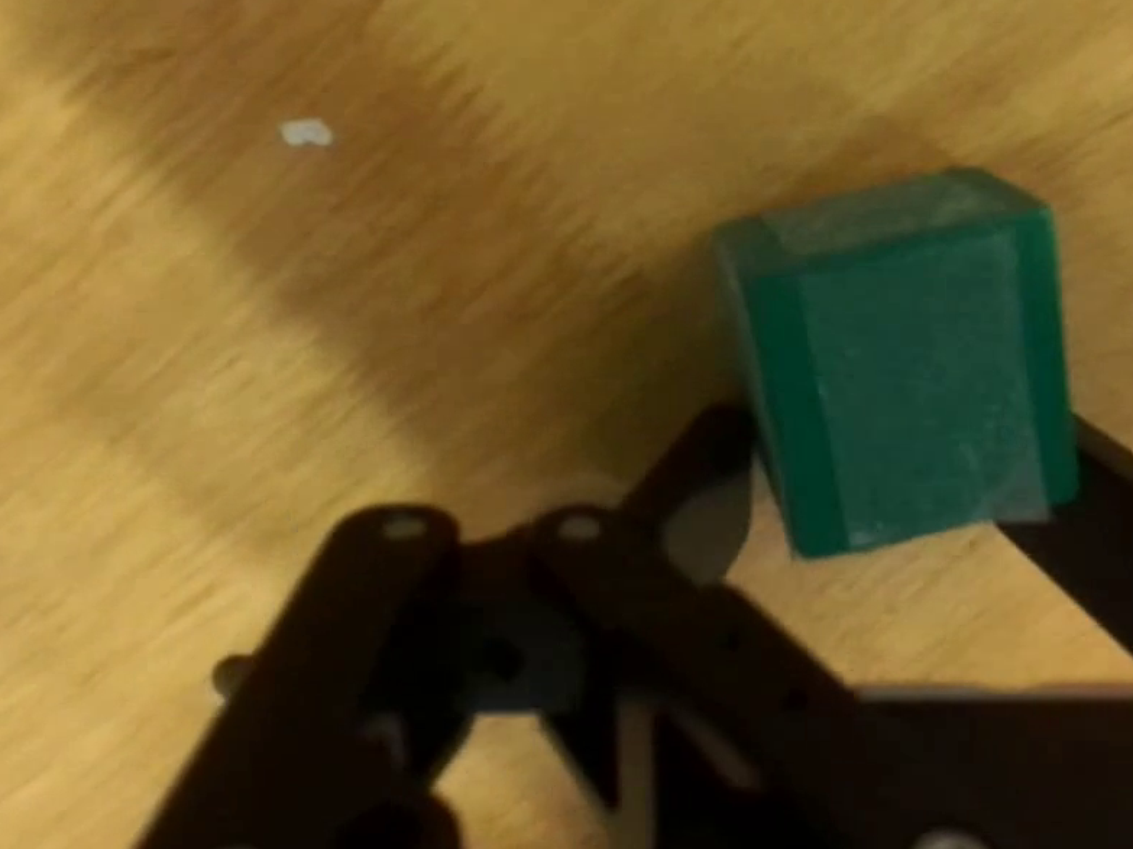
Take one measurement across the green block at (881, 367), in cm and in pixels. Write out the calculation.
Actual size ≈ 3.7 cm
Edges: (752, 395), (1060, 330)
Size in pixels = √((1060 − 752)² + (395 − 330)²) = 315 px
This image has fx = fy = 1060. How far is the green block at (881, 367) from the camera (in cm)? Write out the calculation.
Distance = focal length × actual size ÷ size in pixels = 1060 × 3.7 ÷ 315 = 12.5 cm
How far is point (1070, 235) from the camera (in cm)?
15.3
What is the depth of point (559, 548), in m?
0.11
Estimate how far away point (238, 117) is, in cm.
13.6
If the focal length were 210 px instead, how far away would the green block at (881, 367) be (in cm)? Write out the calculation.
Distance = focal length × actual size ÷ size in pixels = 210 × 3.7 ÷ 315 = 2.5 cm
